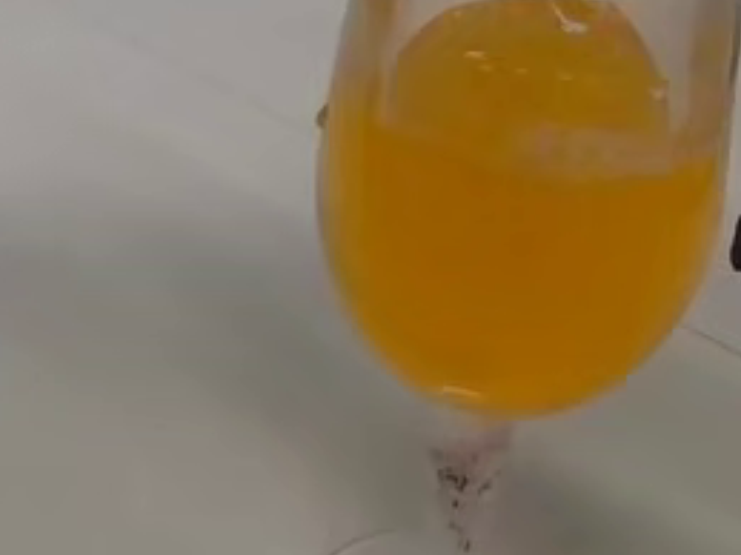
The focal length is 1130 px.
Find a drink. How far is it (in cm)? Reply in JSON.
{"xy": [524, 210], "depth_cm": 16.9}
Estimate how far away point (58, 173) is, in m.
0.425
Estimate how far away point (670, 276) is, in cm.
18.2
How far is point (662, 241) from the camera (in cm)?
17.6
